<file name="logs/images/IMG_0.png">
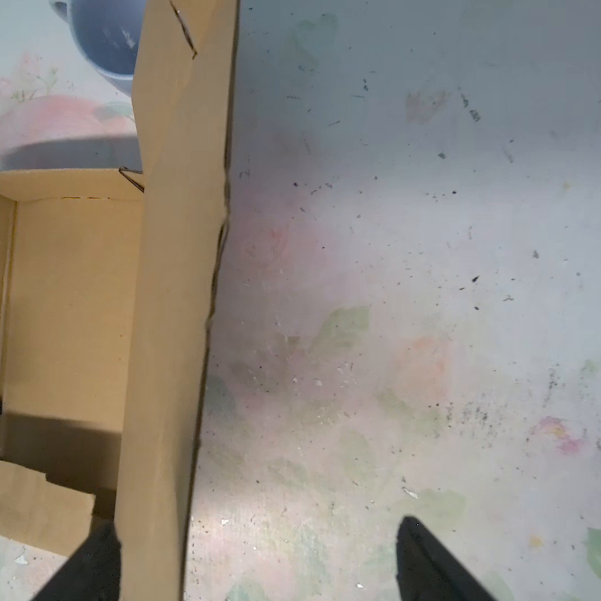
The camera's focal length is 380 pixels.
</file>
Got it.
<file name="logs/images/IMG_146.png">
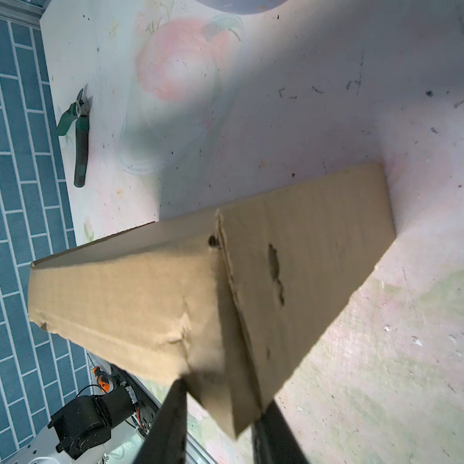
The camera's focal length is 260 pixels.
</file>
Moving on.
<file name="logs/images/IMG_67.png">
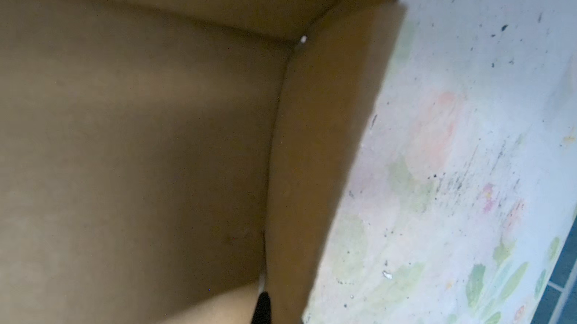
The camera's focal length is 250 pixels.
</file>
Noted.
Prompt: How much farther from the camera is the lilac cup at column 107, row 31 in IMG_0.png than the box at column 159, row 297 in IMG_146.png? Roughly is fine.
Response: 8 in.

